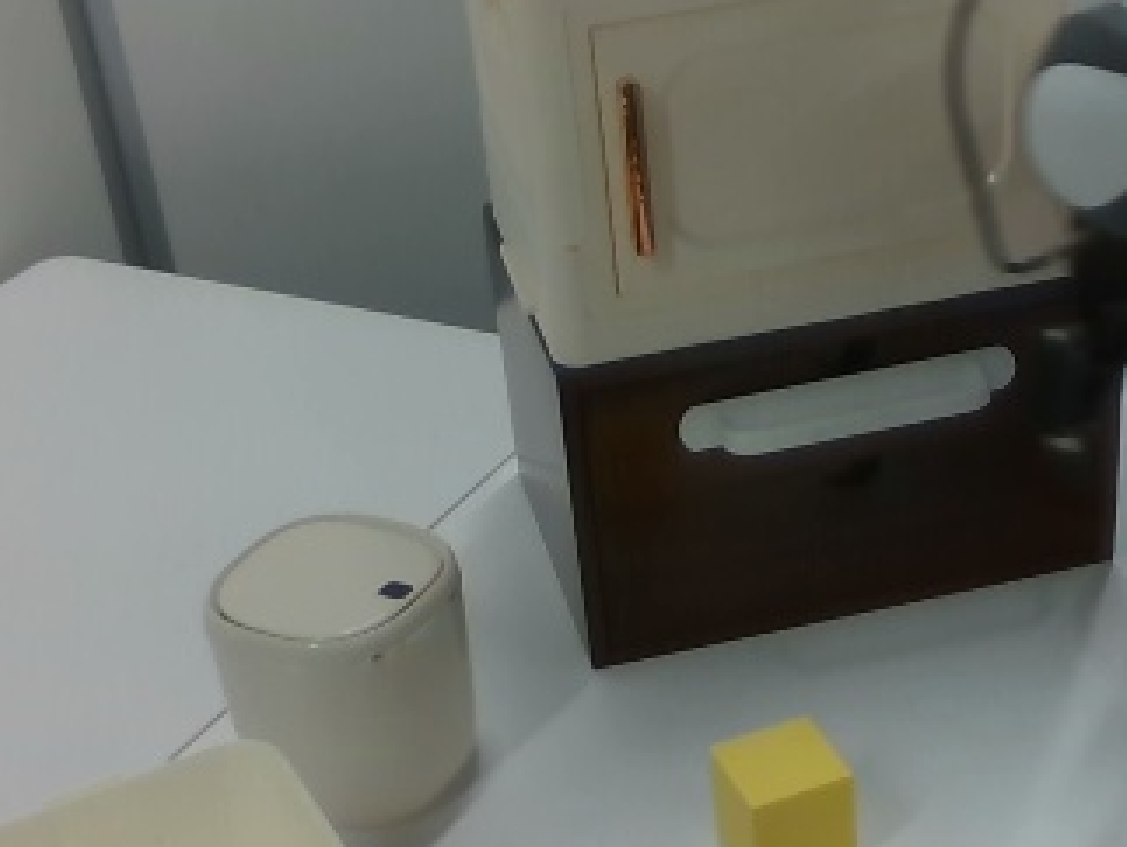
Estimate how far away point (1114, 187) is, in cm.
94.2
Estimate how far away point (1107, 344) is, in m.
1.148
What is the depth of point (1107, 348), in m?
1.152
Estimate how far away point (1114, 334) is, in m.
1.144
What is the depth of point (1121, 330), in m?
1.147
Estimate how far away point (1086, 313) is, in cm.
114.8
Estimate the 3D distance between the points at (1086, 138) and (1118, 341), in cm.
23.3
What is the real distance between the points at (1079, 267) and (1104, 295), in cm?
2.1
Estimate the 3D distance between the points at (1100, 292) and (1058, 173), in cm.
18.2
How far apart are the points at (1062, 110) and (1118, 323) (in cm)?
22.4
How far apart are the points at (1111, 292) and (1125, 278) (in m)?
0.012
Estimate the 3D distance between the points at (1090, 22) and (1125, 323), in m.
0.246
